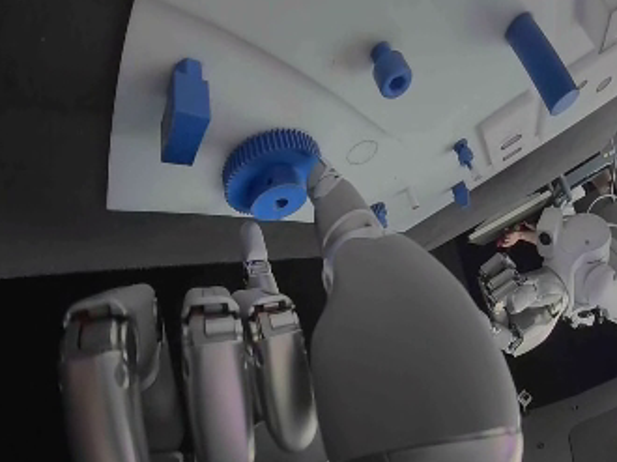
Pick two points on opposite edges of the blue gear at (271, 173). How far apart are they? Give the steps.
Real size ≈ 4.4 cm
Opposite edges: (271, 131), (271, 219)
Size in pixels = 219 − 131 = 88 px
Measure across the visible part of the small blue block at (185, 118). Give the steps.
Real size ≈ 3.1 cm
Opposite edges: (178, 163), (196, 60)
Size in pixels = √((196 − 178)² + (163 − 60)²) = 105 px
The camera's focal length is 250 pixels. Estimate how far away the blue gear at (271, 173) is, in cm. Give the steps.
Depth = focal length × real size / size in pixels = 250 × 4.4 / 88 = 12.5 cm
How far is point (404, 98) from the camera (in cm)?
11.0
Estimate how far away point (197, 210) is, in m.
0.15
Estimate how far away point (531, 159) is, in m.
0.30
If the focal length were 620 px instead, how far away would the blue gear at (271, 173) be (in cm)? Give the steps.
Depth = focal length × real size / size in pixels = 620 × 4.4 / 88 = 31.0 cm
